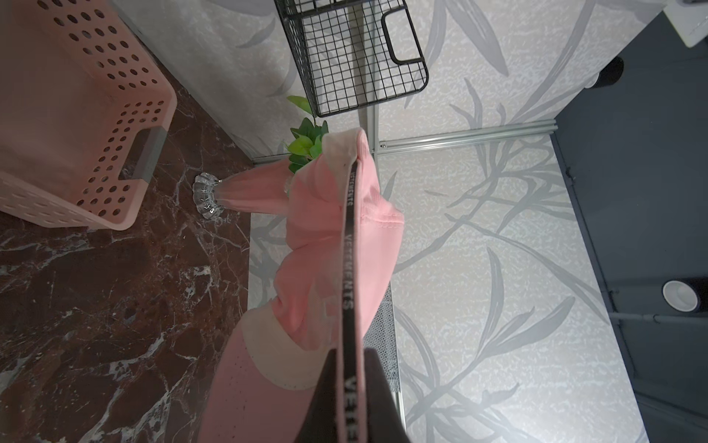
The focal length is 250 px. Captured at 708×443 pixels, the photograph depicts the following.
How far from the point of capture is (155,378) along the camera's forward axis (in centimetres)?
37.4

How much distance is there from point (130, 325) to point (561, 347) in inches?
36.43

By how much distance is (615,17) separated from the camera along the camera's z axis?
489 millimetres

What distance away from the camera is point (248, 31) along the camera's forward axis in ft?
1.484

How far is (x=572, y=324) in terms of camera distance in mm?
661

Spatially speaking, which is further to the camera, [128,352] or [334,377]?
[128,352]

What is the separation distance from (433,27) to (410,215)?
441mm

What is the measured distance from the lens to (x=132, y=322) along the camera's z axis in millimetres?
347

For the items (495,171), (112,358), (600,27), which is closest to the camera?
(112,358)

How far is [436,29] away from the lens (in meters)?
0.484

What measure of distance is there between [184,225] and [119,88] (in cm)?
21.7

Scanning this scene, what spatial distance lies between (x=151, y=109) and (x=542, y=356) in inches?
37.67

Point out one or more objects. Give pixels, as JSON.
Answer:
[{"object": "black-taped inner band", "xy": [350, 238]}]

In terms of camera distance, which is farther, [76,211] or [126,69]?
[126,69]

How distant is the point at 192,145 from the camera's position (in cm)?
50.5

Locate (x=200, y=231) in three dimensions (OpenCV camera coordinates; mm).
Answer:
(-309, 21, 503)

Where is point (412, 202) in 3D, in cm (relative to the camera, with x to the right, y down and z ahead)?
(18.8, -5.4, 77.9)

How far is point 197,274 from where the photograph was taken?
1.583ft
